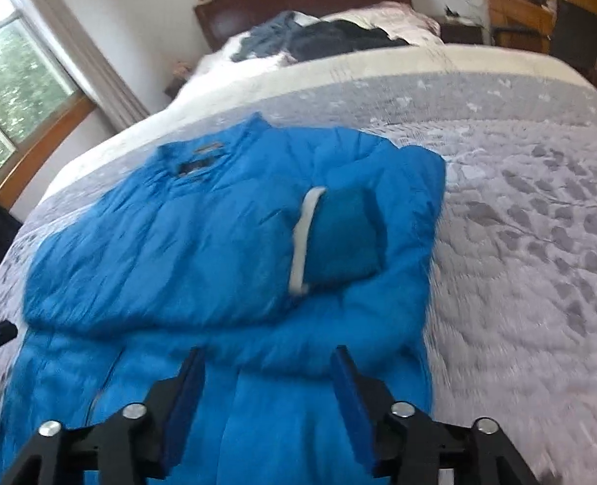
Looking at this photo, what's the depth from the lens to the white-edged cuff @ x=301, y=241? about 18.8 cm
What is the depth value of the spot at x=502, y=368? about 13.8 cm
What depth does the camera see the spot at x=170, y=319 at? about 18.7 cm
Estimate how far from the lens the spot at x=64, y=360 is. about 21.6 cm
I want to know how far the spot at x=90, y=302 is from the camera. about 22.4 cm
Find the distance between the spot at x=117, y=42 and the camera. about 172.5 cm
